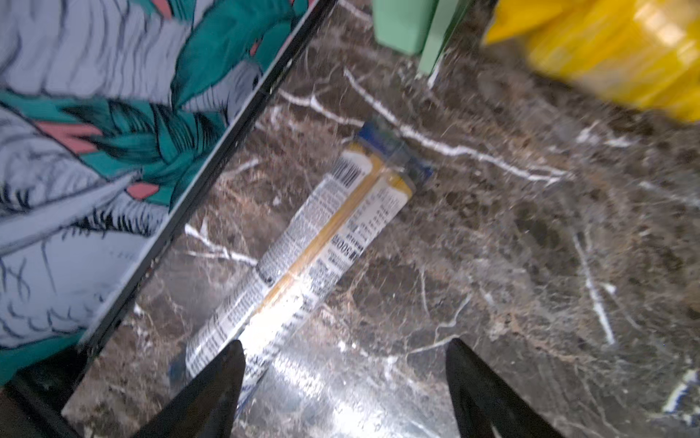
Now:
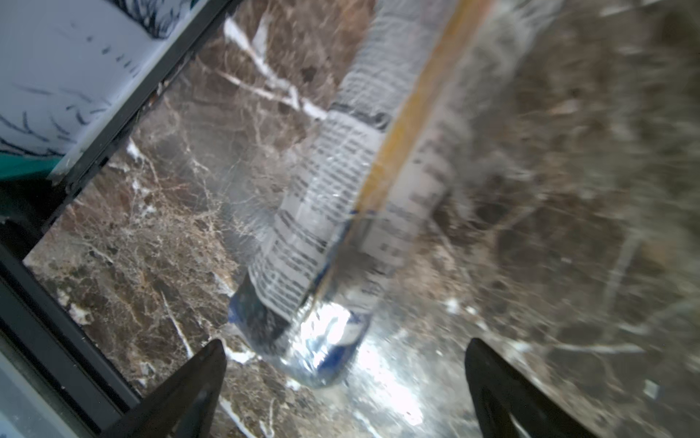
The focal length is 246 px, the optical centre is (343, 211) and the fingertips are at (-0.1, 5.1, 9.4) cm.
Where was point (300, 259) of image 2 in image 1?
[213, 344]
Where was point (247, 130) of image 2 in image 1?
[202, 277]
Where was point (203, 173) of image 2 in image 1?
[180, 310]
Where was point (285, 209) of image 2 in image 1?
[219, 317]
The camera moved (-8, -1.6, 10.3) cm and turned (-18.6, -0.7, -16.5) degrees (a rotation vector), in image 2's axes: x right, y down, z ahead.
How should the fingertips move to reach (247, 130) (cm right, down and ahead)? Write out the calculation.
In image 1: (202, 277)
Lens distortion: small
Corrected for the turn = (202, 277) rotated by (18.6, 0.7, 16.5) degrees = (206, 155)
Disparity in x = 206 - 247 = -41 px
Pixels from centre = 206 - 343 = -137 px
Depth = (focal length * move right - pixels from centre * move ahead) / disparity = (246 * (-8) - (-137) * 10.3) / (-41) = (-1968 - (-1411.1)) / (-41) = -556.9 / (-41) = 13.6 cm
Right of the camera ~ -5.3 cm
Down from the camera ~ -4.2 cm
Offset = (right, down, depth) - fingertips = (-5.3, -4.2, 13.6) - (-0.1, 5.1, 9.4) = (-5.2, -9.3, 4.2) cm
Between the fingers? no
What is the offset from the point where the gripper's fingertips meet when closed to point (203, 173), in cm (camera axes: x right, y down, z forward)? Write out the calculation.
In image 1: (180, 310)
Lens distortion: small
Corrected for the turn = (180, 310) rotated by (18.6, 0.7, 16.5) degrees = (182, 180)
Disparity in x = 182 - 203 = -21 px
Pixels from centre = 182 - 343 = -161 px
Depth = (focal length * move right - pixels from centre * move ahead) / disparity = (246 * (-8) - (-161) * 10.3) / (-21) = (-1968 - (-1658.3)) / (-21) = -309.7 / (-21) = 14.7 cm
Right of the camera ~ -8.3 cm
Down from the camera ~ -2.1 cm
Offset = (right, down, depth) - fingertips = (-8.3, -2.1, 14.7) - (-0.1, 5.1, 9.4) = (-8.2, -7.2, 5.3) cm
Between the fingers? no
